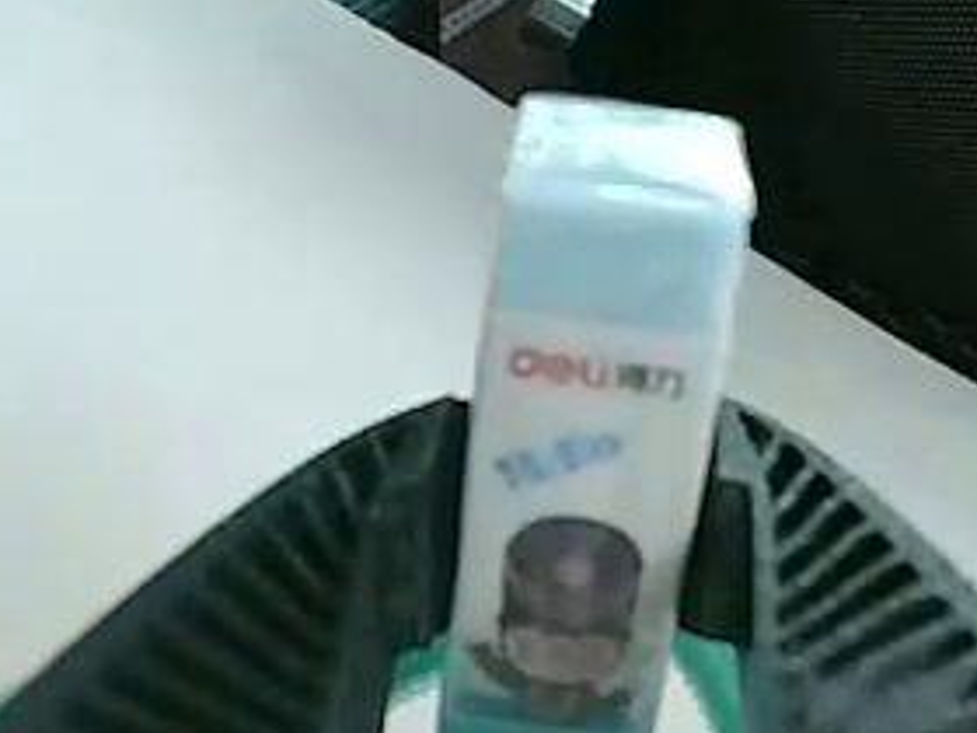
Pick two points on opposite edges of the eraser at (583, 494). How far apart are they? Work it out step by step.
Actual span: about 1.8 cm
Opposite edges: (465, 477), (696, 511)
Span in the image = sqrt((696 - 465)^2 + (511 - 477)^2) = 233 px
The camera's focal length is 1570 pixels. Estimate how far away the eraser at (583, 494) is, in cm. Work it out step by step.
Distance from the camera = focal length * actual span / span in the image = 1570 * 1.8 / 233 = 12.1 cm
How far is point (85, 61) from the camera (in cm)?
47.8
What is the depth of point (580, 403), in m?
0.119
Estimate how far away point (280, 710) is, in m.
0.093
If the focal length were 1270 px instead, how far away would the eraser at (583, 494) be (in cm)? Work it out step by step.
Distance from the camera = focal length * actual span / span in the image = 1270 * 1.8 / 233 = 9.8 cm
